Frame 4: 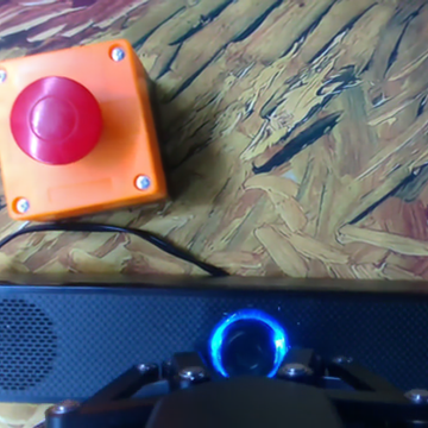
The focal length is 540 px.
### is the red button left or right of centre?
Left.

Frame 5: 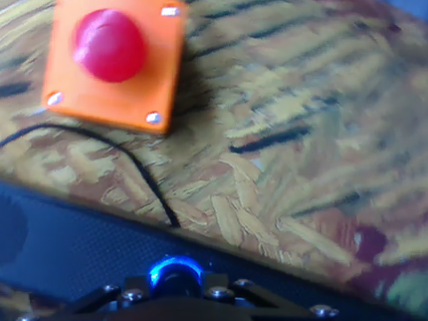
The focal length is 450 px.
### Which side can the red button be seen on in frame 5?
Left.

